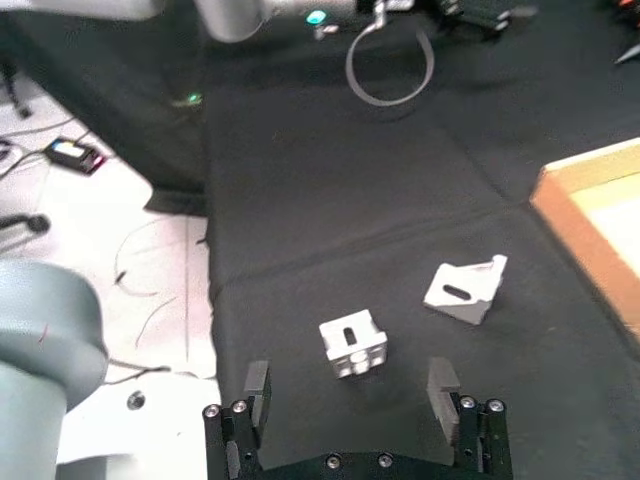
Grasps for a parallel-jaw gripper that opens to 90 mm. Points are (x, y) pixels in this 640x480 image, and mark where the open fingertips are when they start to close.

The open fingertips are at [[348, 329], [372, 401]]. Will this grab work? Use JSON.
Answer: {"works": true}

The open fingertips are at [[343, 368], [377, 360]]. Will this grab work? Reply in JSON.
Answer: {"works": false, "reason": "too_narrow"}

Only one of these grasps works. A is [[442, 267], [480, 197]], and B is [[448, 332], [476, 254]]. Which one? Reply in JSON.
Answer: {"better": "B", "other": "misses"}

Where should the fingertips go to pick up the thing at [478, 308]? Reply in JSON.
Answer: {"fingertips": [[451, 329], [483, 259]]}

